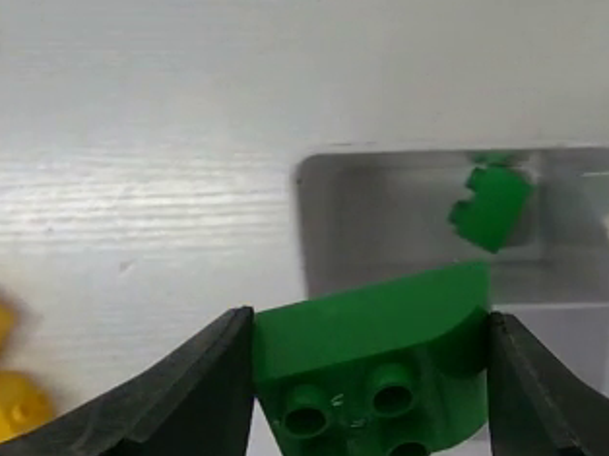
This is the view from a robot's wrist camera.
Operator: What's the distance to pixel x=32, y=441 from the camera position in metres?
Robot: 0.089 meters
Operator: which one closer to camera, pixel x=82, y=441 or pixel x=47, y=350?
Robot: pixel x=82, y=441
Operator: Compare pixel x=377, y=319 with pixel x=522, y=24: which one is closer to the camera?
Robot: pixel x=377, y=319
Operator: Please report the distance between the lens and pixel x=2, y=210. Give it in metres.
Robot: 0.355 meters
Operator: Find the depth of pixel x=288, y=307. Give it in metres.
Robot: 0.149 meters
